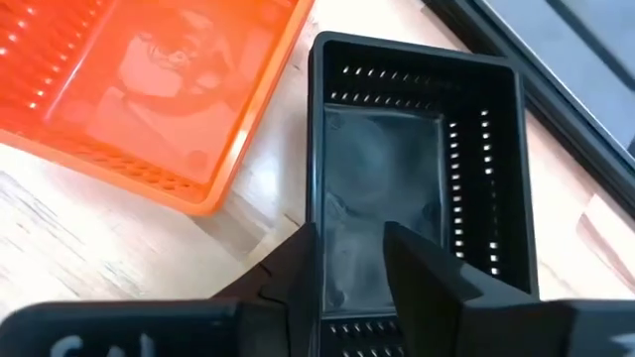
The distance of the surface at 173,21 from the surface at 63,174 is about 10.7 cm.
Between the surface at 355,28 and the surface at 376,216, the nearer to the camera turns out to be the surface at 376,216.
The surface at 263,167 appears at a camera distance of 19.8 cm.
The distance from the camera to the surface at 398,132 is 19.9 cm.
